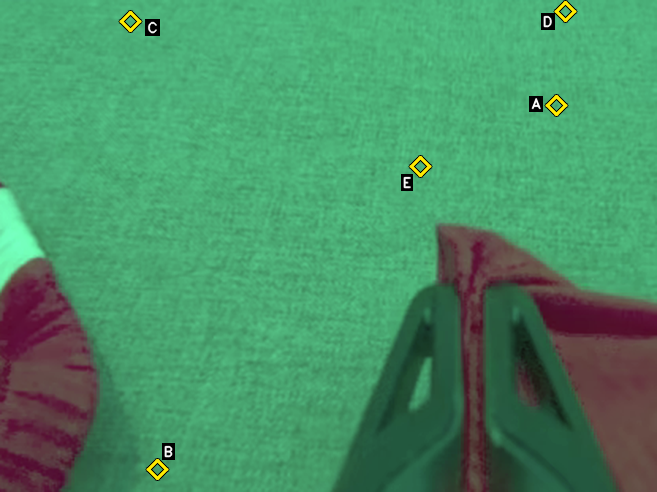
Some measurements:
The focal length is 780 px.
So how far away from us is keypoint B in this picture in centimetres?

14.1 cm

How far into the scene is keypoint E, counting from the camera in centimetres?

18.2 cm

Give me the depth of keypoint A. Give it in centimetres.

19.5 cm

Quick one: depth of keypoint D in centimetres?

22.9 cm

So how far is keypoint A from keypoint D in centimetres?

5.1 cm

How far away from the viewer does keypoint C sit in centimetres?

24.0 cm

